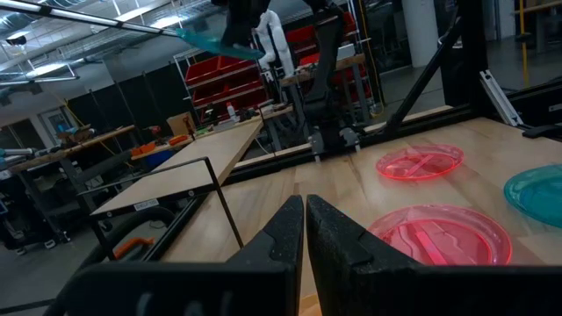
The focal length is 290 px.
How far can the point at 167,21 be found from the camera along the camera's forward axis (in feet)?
14.517

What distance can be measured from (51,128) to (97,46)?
144.6 cm

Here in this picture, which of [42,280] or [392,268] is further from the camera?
[42,280]

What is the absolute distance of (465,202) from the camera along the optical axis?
40.7 cm

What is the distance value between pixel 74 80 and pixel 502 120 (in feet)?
17.679

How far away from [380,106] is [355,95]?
3.123ft

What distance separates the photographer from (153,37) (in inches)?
173.98

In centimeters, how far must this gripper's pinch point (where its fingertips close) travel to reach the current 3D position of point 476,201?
39.7

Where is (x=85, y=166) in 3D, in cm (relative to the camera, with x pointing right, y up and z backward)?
(-245.1, -6.5, -350.1)

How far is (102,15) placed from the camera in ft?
13.340

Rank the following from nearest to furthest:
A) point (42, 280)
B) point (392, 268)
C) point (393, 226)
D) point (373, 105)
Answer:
point (392, 268) < point (393, 226) < point (42, 280) < point (373, 105)

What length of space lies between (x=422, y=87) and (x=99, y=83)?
16.358 feet

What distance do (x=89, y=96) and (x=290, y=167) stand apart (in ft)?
15.002

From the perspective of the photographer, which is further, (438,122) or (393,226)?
(438,122)

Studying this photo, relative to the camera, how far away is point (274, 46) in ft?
8.414

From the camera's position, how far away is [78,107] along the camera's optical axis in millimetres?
4202

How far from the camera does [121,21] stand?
13.063 ft

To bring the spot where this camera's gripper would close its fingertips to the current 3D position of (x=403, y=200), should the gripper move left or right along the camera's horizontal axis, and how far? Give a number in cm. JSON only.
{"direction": "right", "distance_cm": 18.6}

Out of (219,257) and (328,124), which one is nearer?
(219,257)

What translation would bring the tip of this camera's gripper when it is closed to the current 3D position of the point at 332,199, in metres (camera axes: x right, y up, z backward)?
(0.083, -0.054, -0.428)

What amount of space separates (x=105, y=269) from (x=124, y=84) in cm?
480.2

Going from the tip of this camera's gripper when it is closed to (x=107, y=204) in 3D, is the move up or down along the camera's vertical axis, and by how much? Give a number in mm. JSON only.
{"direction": "down", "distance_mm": 46}

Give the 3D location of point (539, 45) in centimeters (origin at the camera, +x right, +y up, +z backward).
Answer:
(331.2, 149.6, -363.5)

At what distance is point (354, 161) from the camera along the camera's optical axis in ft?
2.251

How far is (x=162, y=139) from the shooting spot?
3.264 meters

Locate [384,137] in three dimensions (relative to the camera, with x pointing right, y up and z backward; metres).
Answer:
(0.262, 0.061, -0.735)

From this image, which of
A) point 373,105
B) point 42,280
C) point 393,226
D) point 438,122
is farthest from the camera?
point 373,105
